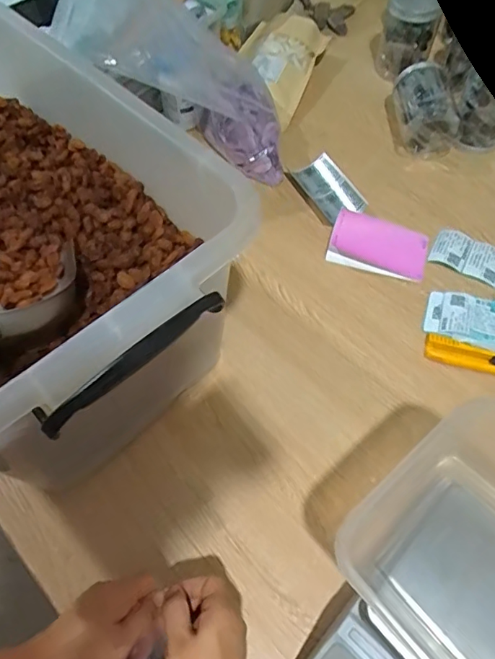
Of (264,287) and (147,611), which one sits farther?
(264,287)

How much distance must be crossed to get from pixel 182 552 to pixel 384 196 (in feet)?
1.746

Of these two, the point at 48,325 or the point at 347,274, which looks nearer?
the point at 48,325

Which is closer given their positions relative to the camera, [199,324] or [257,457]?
[199,324]

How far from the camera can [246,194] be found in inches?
15.31

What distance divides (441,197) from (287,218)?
219 mm

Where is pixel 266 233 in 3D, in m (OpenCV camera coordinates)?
(0.026, -0.132, 0.696)

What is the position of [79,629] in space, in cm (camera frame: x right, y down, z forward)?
(-12.3, 22.0, 37.2)

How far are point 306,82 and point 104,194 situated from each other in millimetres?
474

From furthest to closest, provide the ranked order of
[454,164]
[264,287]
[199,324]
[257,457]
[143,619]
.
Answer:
[454,164] → [264,287] → [257,457] → [199,324] → [143,619]

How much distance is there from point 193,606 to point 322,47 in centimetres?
83.8

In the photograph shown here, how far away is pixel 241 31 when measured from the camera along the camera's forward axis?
0.867 m

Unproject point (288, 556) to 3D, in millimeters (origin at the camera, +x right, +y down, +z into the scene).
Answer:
(41, 227, 508)

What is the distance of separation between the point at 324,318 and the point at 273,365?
91 mm

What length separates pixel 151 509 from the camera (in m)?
0.535

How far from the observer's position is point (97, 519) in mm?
533

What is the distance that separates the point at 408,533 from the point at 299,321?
276 millimetres

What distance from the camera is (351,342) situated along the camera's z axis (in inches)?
24.30

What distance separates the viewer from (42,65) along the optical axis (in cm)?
59.9

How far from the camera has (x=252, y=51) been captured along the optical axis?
0.835 meters

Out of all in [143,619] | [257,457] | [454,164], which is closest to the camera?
[143,619]

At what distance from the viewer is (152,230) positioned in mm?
512

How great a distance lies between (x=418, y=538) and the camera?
0.446 m
